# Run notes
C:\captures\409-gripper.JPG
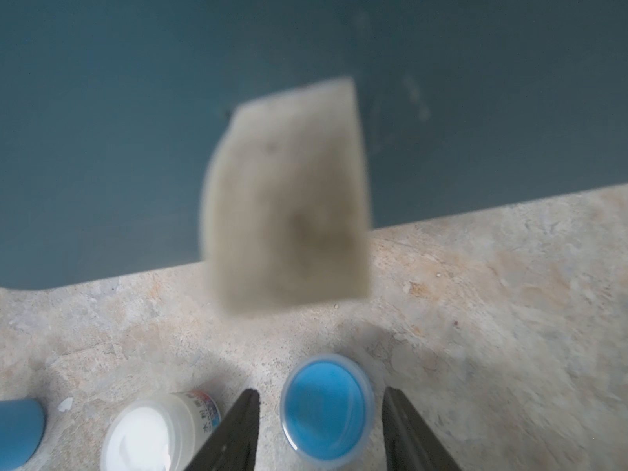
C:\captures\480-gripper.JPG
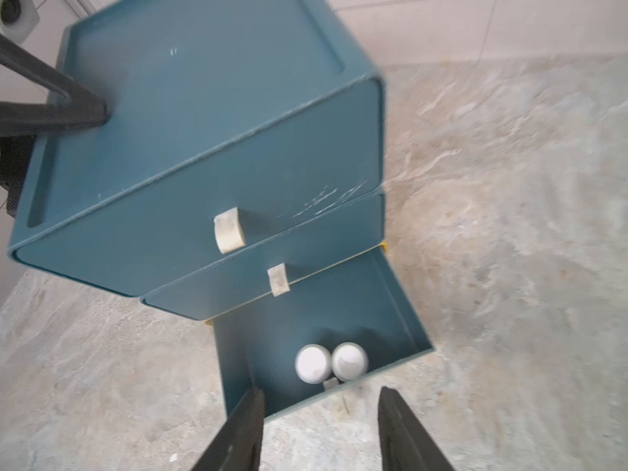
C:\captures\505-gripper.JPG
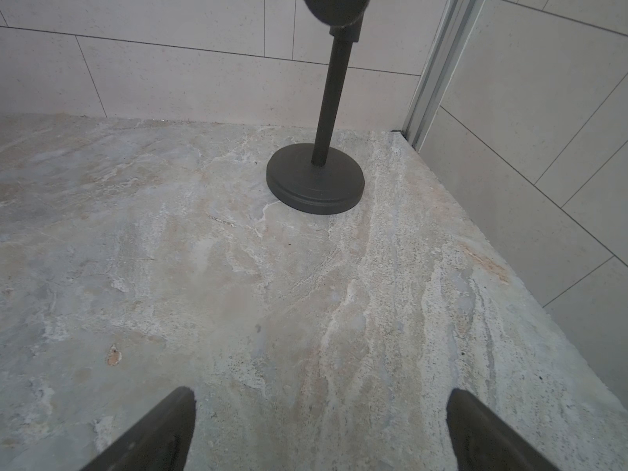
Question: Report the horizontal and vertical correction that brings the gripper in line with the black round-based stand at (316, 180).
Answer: 1.0 cm left and 2.0 cm up in the tool frame.

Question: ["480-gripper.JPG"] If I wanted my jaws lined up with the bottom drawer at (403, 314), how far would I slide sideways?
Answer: Roughly 8.3 cm right.

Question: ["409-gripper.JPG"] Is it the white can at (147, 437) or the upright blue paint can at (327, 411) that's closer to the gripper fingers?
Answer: The upright blue paint can is nearer.

